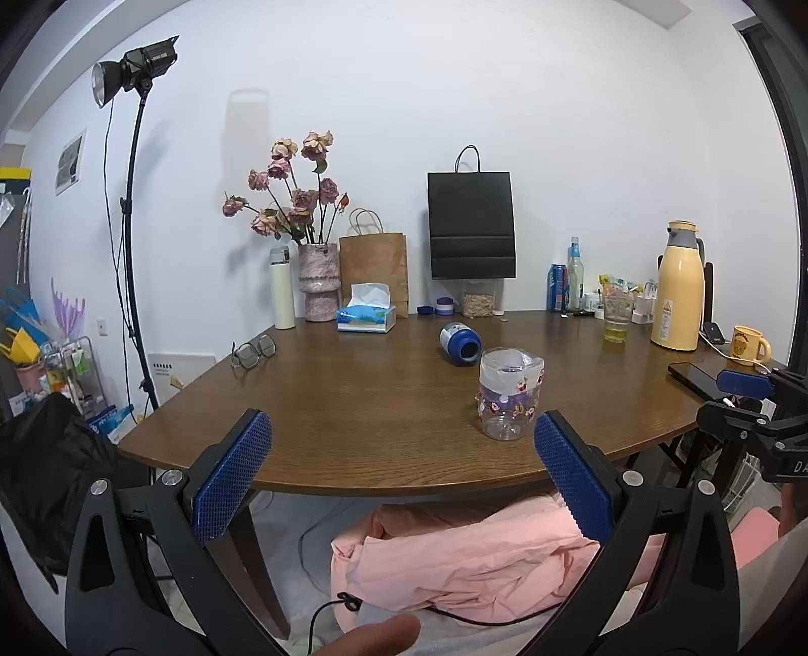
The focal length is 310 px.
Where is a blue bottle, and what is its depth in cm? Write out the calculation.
Pixel: (459, 343)
Edges: (460, 323), (460, 365)
Span in pixels = 365 - 323 = 42 px
Actual span: about 7.8 cm
Distance from the camera = focal length * actual span / span in pixels = 310 * 7.8 / 42 = 57.6 cm
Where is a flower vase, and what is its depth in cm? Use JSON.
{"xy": [316, 278], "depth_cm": 91.9}
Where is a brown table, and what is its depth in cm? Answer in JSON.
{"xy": [353, 403], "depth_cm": 43.2}
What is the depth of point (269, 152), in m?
0.935
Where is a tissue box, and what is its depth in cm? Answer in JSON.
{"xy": [365, 313], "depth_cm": 81.2}
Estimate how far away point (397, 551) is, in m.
0.258
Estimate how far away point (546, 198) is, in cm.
98.4
